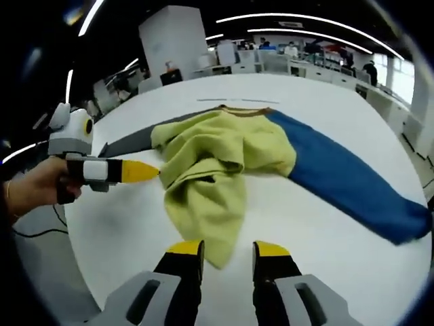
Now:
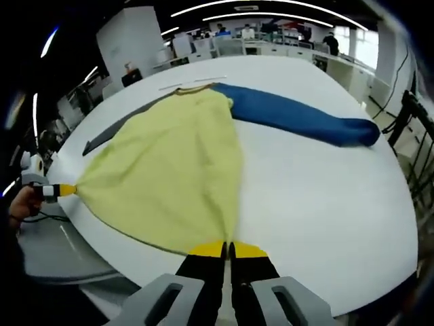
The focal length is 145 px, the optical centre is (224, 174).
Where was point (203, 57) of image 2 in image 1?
[247, 69]
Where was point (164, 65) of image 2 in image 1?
[206, 71]
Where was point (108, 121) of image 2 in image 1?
[133, 125]
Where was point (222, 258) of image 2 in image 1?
on the gripper
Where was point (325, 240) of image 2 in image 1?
out of view
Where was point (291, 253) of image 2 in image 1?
out of view
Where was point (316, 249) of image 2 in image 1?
out of view
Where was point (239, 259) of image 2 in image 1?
on the gripper
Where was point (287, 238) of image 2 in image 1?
out of view
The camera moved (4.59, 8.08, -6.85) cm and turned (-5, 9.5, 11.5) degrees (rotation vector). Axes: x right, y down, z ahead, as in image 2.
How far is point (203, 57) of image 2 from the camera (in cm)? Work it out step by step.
Same point in image 1: (247, 69)
Lens distortion: too large to triangulate
Estimated depth ≈ 171.6 cm
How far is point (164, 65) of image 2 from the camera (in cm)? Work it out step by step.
Same point in image 1: (206, 71)
Lens distortion: too large to triangulate
Estimated depth ≈ 214.1 cm
